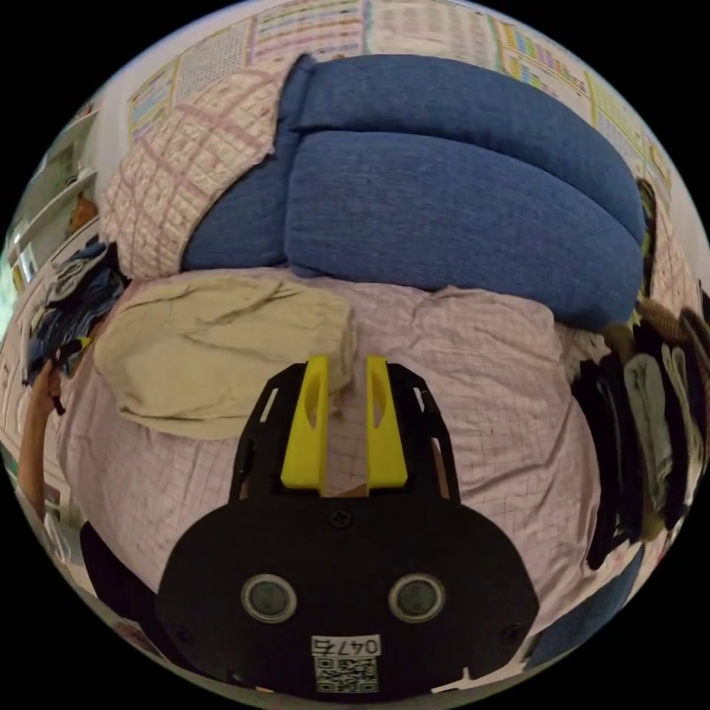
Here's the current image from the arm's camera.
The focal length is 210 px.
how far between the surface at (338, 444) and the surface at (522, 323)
~42.6 centimeters
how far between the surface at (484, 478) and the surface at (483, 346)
~24.8 centimeters
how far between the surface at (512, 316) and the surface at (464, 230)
~20.1 centimeters
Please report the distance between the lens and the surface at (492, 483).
~23.2 centimeters
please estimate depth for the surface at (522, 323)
~35.4 centimeters
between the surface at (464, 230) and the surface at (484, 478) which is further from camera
the surface at (464, 230)
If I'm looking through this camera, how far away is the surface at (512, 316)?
~36.4 centimeters
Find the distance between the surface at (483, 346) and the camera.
~37.2 centimeters
